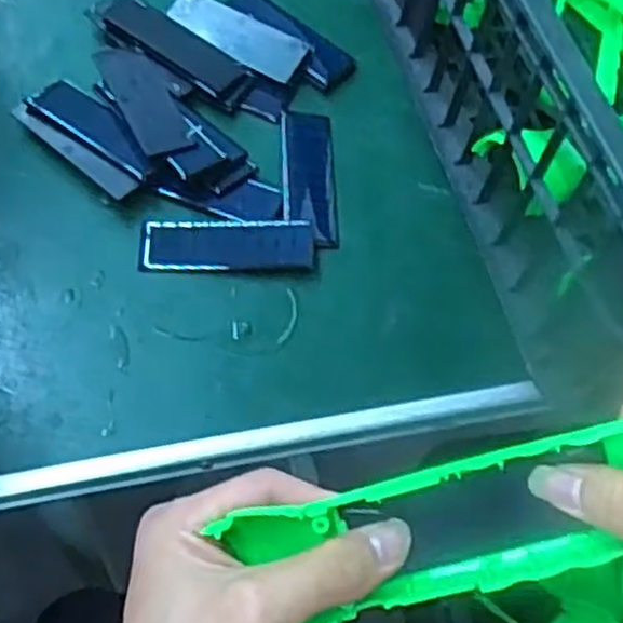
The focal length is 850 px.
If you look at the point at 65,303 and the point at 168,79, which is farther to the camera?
the point at 168,79

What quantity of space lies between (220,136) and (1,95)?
138 mm

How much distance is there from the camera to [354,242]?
470 mm

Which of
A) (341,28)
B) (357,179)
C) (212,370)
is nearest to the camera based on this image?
(212,370)

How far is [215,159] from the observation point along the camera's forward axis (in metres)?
0.466

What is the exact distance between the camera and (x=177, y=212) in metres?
0.462

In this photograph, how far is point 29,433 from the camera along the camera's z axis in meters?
0.400

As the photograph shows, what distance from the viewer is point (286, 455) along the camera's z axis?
0.414m

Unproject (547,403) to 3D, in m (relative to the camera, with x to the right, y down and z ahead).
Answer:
(0.116, 0.045, 0.429)

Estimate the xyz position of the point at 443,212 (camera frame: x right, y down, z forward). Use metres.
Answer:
(0.074, -0.056, 0.480)

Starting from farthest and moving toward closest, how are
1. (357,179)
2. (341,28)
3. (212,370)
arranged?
(341,28) → (357,179) → (212,370)

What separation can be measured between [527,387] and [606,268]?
0.087 meters

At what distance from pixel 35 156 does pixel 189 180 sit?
3.70 inches

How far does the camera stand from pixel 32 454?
395mm

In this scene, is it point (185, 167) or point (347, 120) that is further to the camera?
point (347, 120)

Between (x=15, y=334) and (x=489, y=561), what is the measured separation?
0.255m

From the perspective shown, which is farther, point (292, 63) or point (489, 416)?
point (292, 63)

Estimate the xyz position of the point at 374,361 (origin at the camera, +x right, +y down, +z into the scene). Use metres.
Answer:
(0.032, 0.025, 0.442)

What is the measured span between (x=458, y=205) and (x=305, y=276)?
9.8cm

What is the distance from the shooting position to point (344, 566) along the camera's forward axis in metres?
0.288

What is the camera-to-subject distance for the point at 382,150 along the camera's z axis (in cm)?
50.1

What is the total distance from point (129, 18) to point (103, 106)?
0.247 ft

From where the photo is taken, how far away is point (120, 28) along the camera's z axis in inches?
20.28
